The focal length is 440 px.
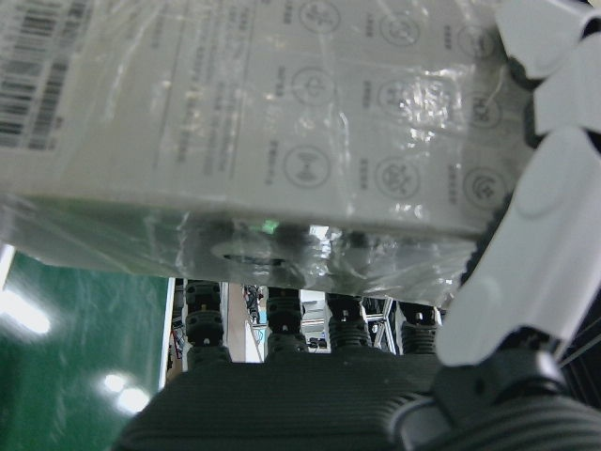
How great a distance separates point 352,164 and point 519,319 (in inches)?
1.82

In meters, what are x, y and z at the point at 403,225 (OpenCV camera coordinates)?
(0.022, -0.001, 0.096)

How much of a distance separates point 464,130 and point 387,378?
6.0cm

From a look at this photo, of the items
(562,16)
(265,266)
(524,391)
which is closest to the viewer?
(524,391)

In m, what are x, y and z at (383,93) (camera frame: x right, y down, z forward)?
(0.020, -0.032, 0.104)

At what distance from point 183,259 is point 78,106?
1.95 inches

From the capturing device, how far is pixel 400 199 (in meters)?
0.097

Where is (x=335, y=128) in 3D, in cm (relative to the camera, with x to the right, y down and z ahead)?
(0.8, -2.3, 10.0)

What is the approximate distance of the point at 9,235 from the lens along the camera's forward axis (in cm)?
11.3

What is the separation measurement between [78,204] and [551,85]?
0.326 ft

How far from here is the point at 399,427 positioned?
0.251ft

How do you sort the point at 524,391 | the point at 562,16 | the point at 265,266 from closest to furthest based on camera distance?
the point at 524,391, the point at 562,16, the point at 265,266

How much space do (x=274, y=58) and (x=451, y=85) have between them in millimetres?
44

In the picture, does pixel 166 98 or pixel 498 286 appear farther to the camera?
pixel 166 98

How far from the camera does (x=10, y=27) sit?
0.102 metres

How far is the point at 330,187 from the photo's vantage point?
0.096m

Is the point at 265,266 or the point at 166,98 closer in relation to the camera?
the point at 166,98

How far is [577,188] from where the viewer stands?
73 millimetres

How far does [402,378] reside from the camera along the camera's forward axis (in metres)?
0.093

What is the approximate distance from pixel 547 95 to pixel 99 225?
0.101 meters

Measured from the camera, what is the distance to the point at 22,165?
9.2cm

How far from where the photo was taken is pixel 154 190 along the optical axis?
92mm
